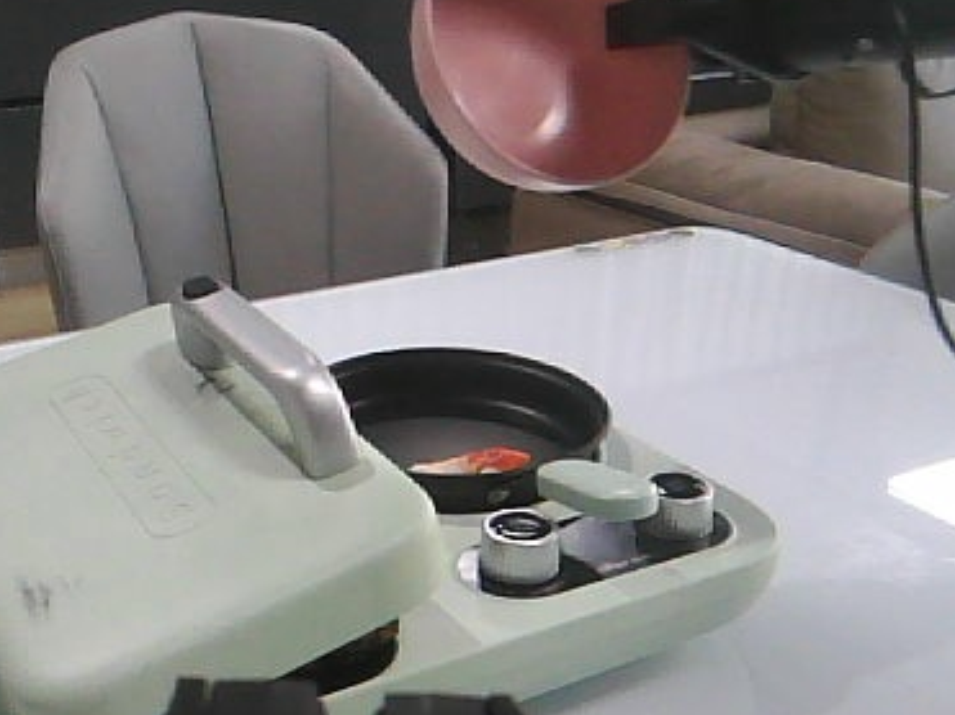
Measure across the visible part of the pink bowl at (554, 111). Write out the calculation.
Physical span ≈ 11.9 cm
Edges: (413, 55), (686, 55)
Span in the image = 686 - 413 = 273 px
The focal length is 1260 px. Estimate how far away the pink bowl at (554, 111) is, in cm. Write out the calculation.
Distance = focal length · physical span / span in the image = 1260 · 11.9 / 273 = 54.9 cm
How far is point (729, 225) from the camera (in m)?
1.68
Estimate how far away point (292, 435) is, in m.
0.48
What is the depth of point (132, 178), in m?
1.41
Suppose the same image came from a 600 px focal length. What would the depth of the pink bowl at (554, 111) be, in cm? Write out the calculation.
Distance = focal length · physical span / span in the image = 600 · 11.9 / 273 = 26.2 cm
